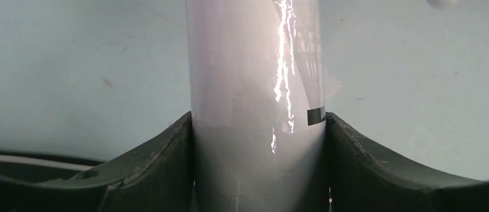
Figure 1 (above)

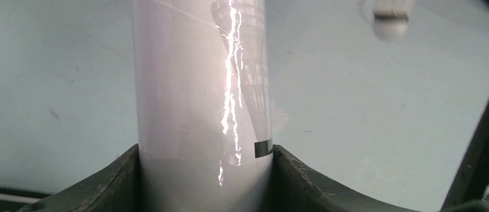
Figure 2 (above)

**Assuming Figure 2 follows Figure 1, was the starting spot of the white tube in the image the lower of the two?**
no

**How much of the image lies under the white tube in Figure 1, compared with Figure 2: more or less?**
more

